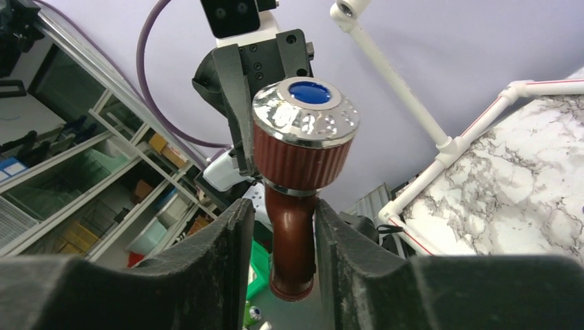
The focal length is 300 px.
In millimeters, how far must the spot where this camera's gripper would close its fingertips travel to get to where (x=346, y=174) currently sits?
635

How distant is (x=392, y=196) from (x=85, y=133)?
298.5 centimetres

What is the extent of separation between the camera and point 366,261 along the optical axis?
72 millimetres

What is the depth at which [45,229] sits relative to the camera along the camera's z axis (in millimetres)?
2079

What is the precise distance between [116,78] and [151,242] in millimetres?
2151

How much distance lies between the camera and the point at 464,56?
611mm

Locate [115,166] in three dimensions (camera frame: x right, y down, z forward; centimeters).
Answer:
(-161.3, 0.1, 268.0)

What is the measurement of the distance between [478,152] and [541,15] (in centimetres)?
28.4

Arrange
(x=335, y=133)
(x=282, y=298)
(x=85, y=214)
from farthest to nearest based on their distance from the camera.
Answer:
(x=85, y=214)
(x=282, y=298)
(x=335, y=133)

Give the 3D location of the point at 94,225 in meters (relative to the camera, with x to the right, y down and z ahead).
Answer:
(-1.608, 0.472, 2.380)

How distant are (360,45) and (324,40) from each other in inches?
5.00

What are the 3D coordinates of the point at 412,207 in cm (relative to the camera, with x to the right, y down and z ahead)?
(24.7, 8.5, 62.0)

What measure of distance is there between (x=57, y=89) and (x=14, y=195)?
1.017m

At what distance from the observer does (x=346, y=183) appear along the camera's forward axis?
2.562ft

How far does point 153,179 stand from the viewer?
9.075 ft

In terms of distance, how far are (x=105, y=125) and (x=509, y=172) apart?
291.2cm

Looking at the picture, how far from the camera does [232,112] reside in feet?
0.690

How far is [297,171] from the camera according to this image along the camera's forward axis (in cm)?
10.4

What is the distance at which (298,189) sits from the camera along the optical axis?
110mm

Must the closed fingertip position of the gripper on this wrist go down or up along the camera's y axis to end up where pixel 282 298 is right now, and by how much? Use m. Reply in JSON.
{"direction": "down", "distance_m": 0.037}

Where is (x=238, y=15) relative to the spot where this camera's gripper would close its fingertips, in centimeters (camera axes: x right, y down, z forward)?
(-4.0, -14.2, 9.2)

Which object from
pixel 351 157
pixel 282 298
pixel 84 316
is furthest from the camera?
pixel 351 157

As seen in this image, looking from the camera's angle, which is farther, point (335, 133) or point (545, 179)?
point (545, 179)

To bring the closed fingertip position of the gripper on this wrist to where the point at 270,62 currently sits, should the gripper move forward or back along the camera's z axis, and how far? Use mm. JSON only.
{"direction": "forward", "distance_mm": 89}

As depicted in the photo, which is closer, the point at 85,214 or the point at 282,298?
the point at 282,298

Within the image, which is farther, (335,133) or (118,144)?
(118,144)

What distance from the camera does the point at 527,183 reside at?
17.95 inches
